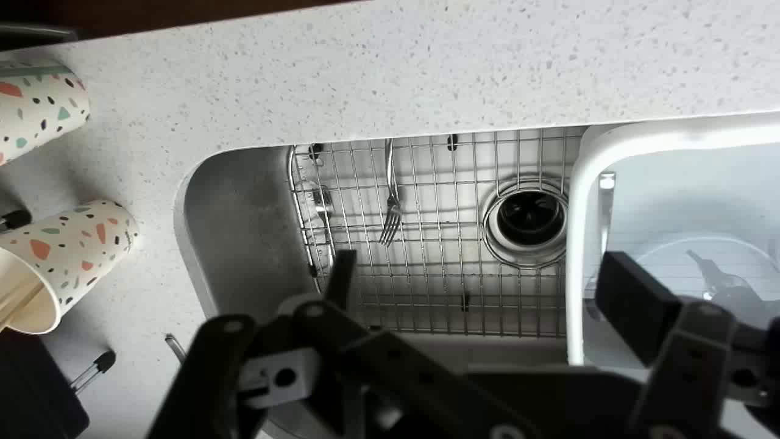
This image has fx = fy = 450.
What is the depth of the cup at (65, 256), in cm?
38.3
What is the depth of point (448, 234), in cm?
64.0
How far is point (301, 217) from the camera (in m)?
0.667
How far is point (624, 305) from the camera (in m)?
0.143
